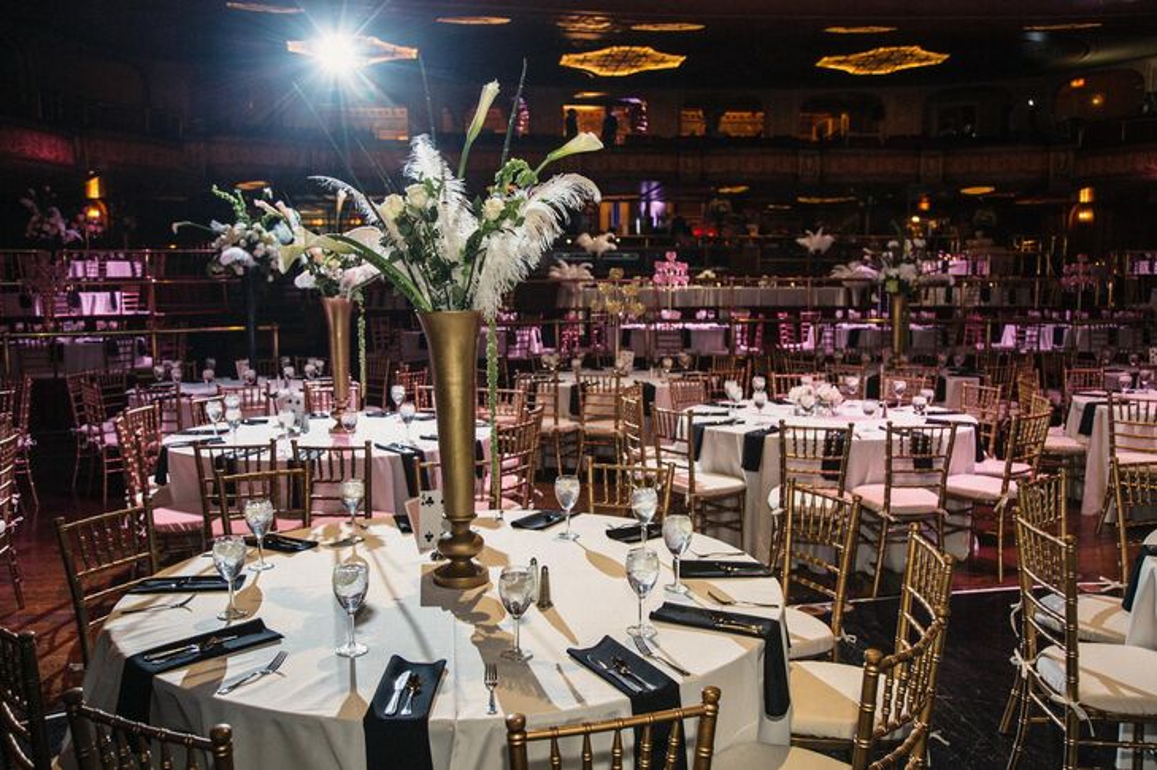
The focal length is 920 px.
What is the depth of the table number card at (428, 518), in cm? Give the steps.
Endpoints: (432, 490), (429, 553)
True span ≈ 19.4 cm
Apparent span = √((432 − 429)² + (553 − 490)²) = 63 px
Depth = focal length × true span / apparent span = 920 × 19.4 / 63 = 283.3 cm
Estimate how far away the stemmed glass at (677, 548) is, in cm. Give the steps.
Endpoints: (677, 514), (677, 595)
True span ≈ 24.0 cm
Apparent span = 595 − 514 = 81 px
Depth = focal length × true span / apparent span = 920 × 24.0 / 81 = 272.6 cm
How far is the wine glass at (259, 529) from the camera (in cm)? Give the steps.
Endpoints: (259, 498), (259, 572)
True span ≈ 23.6 cm
Apparent span = 572 − 498 = 74 px
Depth = focal length × true span / apparent span = 920 × 23.6 / 74 = 293.4 cm
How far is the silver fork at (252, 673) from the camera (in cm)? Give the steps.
Endpoints: (217, 695), (288, 654)
True span ≈ 18.8 cm
Apparent span = √((288 − 217)² + (695 − 654)²) = 82 px
Depth = focal length × true span / apparent span = 920 × 18.8 / 82 = 210.9 cm
